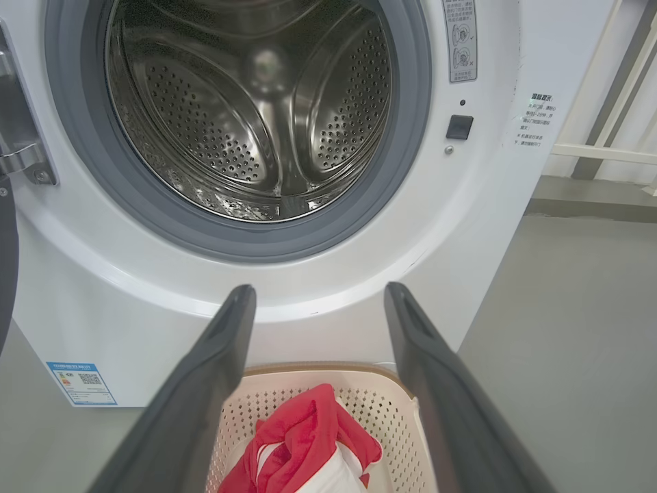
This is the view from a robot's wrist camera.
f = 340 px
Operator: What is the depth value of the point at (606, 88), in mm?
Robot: About 1255 mm from the camera.
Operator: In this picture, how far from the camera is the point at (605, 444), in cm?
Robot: The point at (605, 444) sits about 61.5 cm away.
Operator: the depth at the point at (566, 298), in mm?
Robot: Around 994 mm.
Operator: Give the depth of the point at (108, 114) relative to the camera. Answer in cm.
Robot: The camera is 32.1 cm from the point at (108, 114).
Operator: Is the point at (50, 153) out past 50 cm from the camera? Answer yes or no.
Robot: no
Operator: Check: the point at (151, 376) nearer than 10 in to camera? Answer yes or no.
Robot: no
